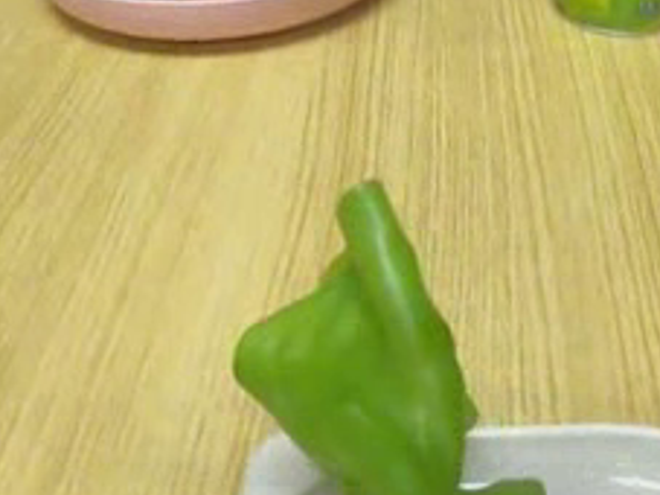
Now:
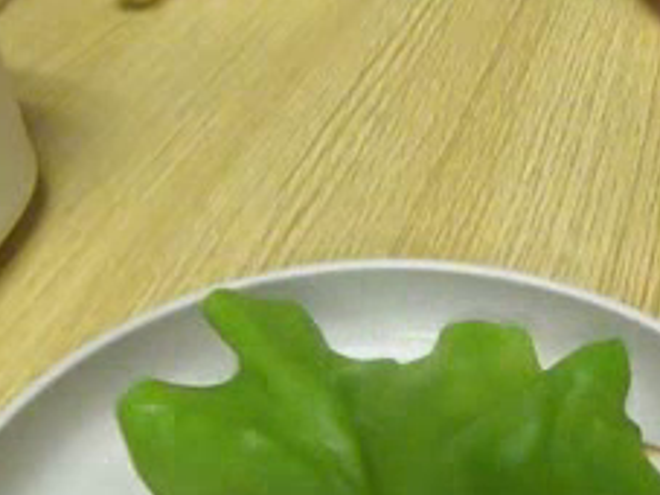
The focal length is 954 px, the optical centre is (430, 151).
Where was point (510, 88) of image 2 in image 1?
out of view
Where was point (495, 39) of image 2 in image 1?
out of view
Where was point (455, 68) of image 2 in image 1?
out of view
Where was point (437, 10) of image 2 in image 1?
out of view
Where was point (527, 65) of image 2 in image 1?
out of view
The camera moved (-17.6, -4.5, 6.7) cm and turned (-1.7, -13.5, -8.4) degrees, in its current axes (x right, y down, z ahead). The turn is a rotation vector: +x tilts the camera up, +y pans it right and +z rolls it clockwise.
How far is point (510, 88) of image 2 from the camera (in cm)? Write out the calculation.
Same point in image 1: out of view, so can't triangulate
Estimated depth ≈ 38.1 cm
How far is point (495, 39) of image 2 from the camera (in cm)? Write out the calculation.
Same point in image 1: out of view, so can't triangulate
Estimated depth ≈ 41.7 cm
